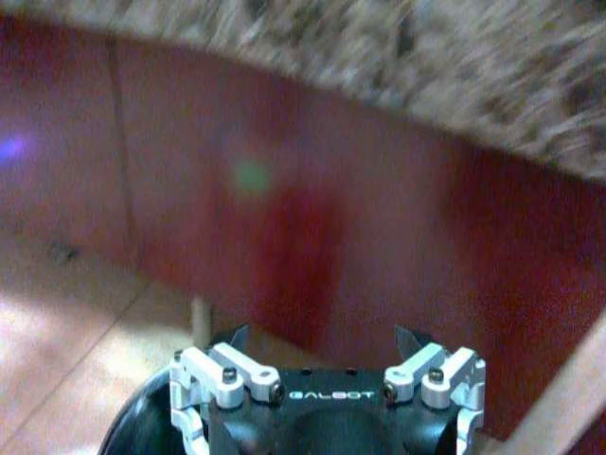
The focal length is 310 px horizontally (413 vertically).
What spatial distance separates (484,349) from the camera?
447 mm

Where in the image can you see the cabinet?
(312, 228)
